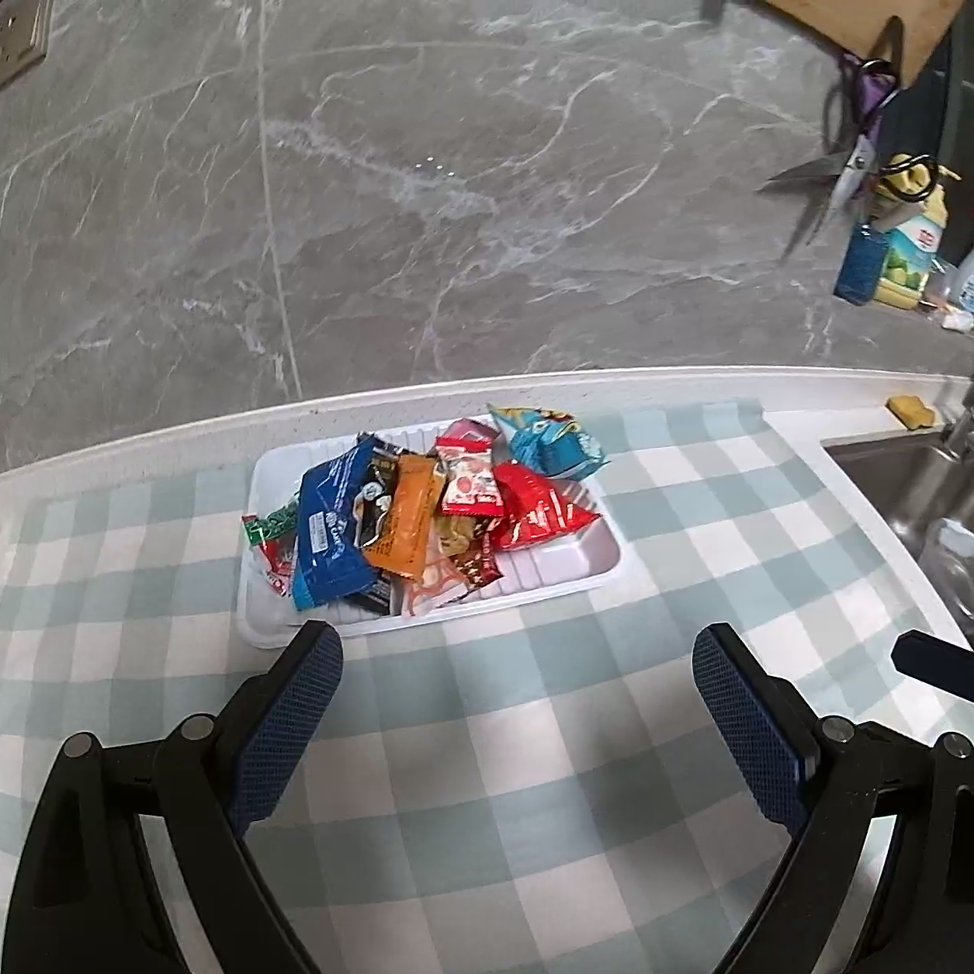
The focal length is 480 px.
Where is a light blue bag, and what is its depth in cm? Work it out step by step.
Pixel: (555, 447)
Opposite edges: (506, 438), (601, 450)
Size in pixels = sqrt((601 - 506)^2 + (450 - 438)^2) = 96 px
Physical size ≈ 8.6 cm
Distance = focal length * physical size / size in pixels = 480 * 8.6 / 96 = 43.0 cm
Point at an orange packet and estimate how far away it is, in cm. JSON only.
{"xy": [407, 521], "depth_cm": 35.5}
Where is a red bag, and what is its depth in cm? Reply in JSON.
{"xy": [539, 513], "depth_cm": 38.2}
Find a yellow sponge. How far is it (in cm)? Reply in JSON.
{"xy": [912, 412], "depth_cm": 75.8}
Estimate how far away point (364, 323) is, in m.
0.412
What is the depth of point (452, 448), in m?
0.420
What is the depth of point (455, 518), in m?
0.378
